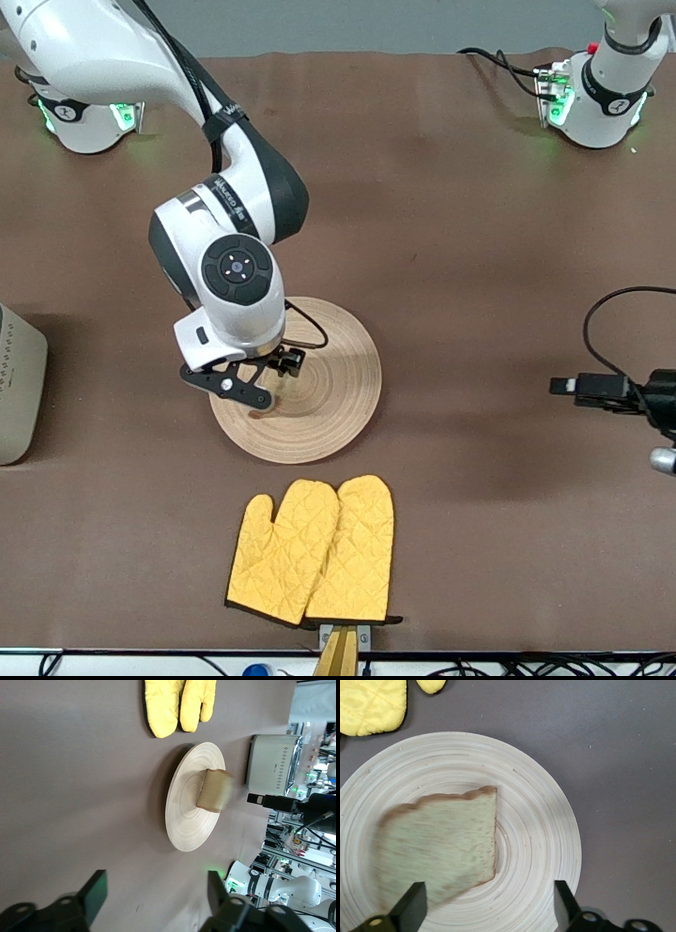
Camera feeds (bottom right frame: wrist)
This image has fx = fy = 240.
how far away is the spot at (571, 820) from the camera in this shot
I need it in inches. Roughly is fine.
11 in

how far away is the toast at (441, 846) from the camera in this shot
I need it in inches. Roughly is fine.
11 in

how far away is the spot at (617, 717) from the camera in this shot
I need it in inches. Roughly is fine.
12 in

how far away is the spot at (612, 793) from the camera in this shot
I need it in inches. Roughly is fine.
13 in

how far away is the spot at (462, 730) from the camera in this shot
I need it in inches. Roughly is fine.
12 in

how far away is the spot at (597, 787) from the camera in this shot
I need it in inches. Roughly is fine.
13 in

